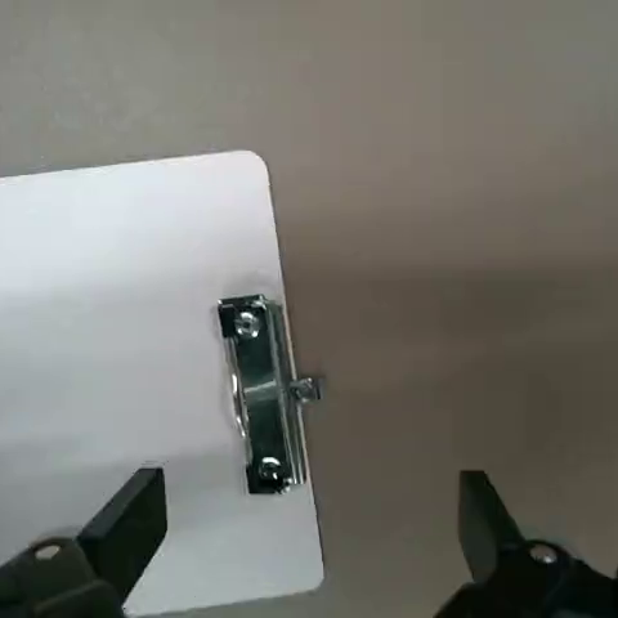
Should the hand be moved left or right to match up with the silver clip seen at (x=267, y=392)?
left
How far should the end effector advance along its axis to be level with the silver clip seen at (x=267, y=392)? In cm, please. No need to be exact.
~8 centimetres
